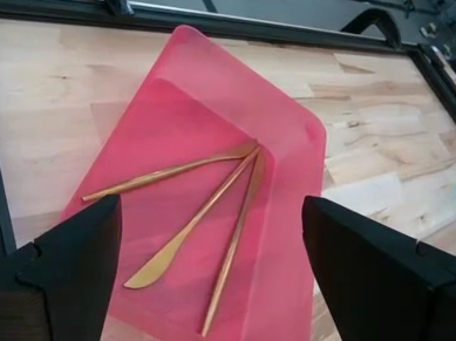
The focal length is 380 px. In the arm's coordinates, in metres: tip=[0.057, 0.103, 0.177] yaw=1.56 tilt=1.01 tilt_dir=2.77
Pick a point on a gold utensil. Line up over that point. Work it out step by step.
Gold utensil: pixel (154, 268)
Going straight down, the gripper lands at: (57, 308)
Gap right in the image ≈ 0.068 m
Gap up in the image ≈ 0.034 m
Image right, in the arm's axes = (cos(yaw), sin(yaw)) = (cos(1.56), sin(1.56)) = (0.011, 1.000)
Image up, in the arm's axes = (-sin(yaw), cos(yaw)) = (-1.000, 0.011)
Move = gap right × image right + gap up × image up = 0.068 × (0.011, 1.000) + 0.034 × (-1.000, 0.011) = (-0.033, 0.068) m
Target = tip + move = (0.057, 0.103) + (-0.033, 0.068) = (0.024, 0.171) m
Distance to move = √((-0.033)² + 0.068²) = 0.076 m
Already lined up (within 0.02 m)? 0.076 ≥ 0.02, so no
